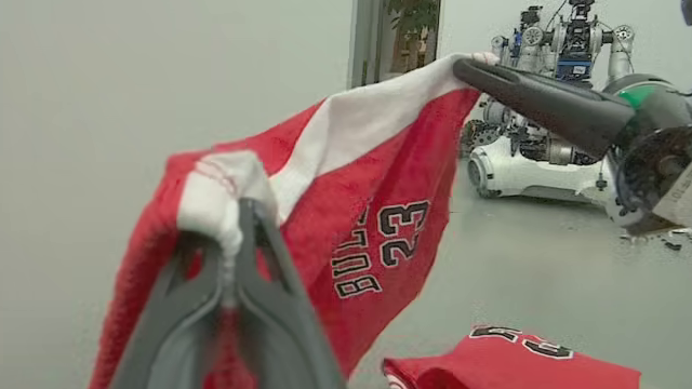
What's the range from the camera to the plain white wall at pixel [7, 31]? roughly 42.0 cm
Please report the distance between the lens and point [652, 3]. roughly 343.5 cm
the camera and point [10, 314] more than 26 cm apart? (yes/no) yes
Checking: how far is point [652, 3] from the plain white wall at pixel [7, 31]? roughly 374.0 cm
